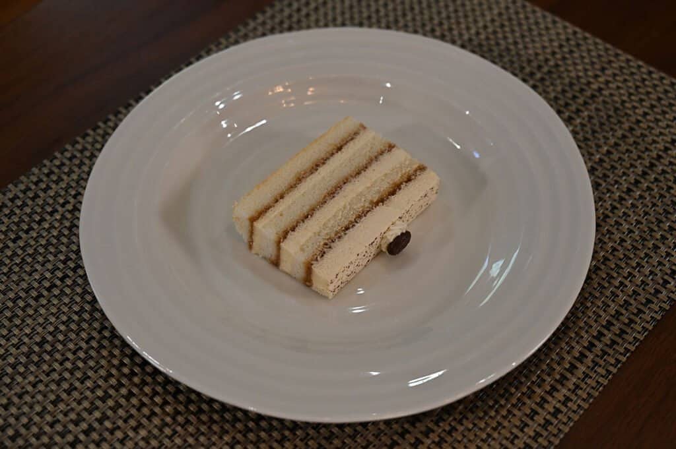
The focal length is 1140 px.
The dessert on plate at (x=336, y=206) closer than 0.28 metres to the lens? no
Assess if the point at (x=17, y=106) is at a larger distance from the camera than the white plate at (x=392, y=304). yes
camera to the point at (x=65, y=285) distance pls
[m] 0.583 metres
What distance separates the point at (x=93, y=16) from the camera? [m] 0.715 metres
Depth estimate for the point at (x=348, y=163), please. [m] 0.608 metres
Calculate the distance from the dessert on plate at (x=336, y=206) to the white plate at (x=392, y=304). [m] 0.060 metres
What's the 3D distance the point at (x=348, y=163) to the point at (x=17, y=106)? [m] 0.203 metres
